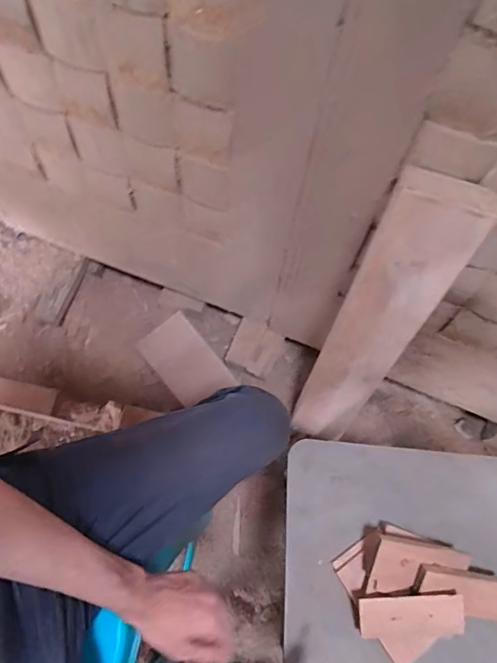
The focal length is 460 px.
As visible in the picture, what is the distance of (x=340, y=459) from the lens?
0.66 meters

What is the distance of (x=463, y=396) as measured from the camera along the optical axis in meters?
0.99

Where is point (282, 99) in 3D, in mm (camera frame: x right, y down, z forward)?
(43, -299, 608)

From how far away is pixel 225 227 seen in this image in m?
0.86

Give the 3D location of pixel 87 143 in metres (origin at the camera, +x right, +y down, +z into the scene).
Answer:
(-0.277, -0.322, 0.800)

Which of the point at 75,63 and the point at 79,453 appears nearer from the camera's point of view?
the point at 79,453

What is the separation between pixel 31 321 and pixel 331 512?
88.5cm

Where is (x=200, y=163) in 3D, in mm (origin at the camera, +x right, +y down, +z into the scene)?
(-77, -268, 744)

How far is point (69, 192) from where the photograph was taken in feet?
3.14

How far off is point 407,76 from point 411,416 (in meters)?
0.77

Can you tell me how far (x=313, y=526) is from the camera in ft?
2.06

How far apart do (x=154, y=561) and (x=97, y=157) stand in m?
0.66

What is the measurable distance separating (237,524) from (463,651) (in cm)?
52.2

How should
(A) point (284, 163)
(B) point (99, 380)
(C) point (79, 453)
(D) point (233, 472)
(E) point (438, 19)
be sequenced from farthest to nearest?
(B) point (99, 380) > (A) point (284, 163) > (D) point (233, 472) > (C) point (79, 453) > (E) point (438, 19)

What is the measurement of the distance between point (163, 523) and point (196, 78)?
0.57 metres

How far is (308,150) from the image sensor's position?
2.170 feet

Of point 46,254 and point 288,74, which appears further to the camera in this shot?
point 46,254

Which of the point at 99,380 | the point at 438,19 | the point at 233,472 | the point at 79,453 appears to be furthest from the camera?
the point at 99,380

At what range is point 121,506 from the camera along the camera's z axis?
1.741ft

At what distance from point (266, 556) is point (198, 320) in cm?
56.6

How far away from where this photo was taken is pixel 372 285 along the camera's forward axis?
67.8 cm

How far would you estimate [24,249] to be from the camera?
1204mm

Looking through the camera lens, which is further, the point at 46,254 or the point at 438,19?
the point at 46,254
